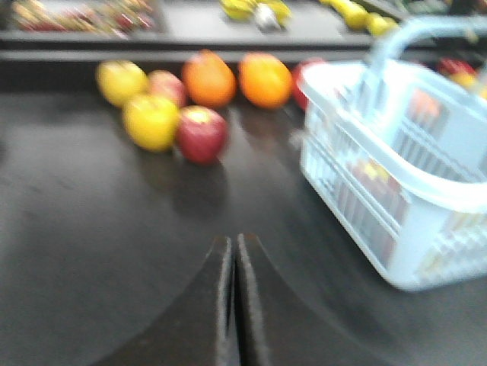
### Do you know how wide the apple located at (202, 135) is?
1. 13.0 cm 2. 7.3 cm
2

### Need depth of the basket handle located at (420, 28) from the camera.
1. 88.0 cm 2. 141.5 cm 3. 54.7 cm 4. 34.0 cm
4

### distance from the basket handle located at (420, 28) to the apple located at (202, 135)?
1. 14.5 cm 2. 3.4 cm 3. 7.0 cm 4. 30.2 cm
4

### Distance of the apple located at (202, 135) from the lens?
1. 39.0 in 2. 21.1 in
2

